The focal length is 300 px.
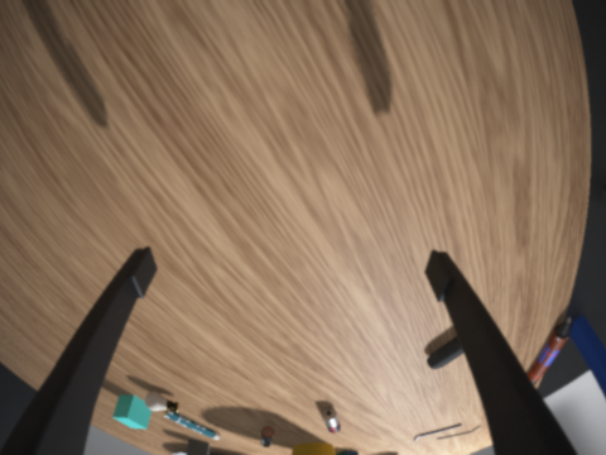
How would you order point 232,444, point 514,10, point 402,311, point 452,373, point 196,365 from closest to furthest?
point 514,10
point 402,311
point 196,365
point 452,373
point 232,444

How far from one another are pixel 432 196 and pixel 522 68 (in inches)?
2.94

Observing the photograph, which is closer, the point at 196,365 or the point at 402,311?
the point at 402,311

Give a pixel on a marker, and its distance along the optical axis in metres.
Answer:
(549,350), 0.211 metres

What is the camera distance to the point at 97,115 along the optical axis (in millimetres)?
102

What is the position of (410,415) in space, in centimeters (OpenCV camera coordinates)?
(12.6, 22.0, 28.7)

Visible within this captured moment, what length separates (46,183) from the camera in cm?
11.7

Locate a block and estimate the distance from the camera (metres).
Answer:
(131, 411), 0.239 metres

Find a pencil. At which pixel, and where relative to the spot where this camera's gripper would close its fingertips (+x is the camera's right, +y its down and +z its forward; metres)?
(191, 424), offset (-0.125, 0.214, 0.169)

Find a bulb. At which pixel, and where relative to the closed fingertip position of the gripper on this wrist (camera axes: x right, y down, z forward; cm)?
[159,402], offset (-13.3, 15.5, 12.2)

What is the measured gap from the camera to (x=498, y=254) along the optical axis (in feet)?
0.49

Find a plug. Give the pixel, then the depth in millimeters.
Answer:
(445, 354), 190 millimeters

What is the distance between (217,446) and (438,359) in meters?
0.37

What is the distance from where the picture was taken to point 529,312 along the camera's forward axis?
0.19 meters

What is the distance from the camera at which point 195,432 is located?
316 mm

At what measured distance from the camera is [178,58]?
93mm

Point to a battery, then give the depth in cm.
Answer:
(331, 420), 24.2 cm

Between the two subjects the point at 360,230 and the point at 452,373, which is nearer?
the point at 360,230

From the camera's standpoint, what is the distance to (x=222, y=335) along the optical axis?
0.18 meters

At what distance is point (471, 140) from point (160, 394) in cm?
32.1

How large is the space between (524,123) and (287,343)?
187 millimetres

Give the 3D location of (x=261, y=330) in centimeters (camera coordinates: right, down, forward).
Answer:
(-2.6, 6.5, 17.9)

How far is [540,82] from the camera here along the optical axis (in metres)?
0.09
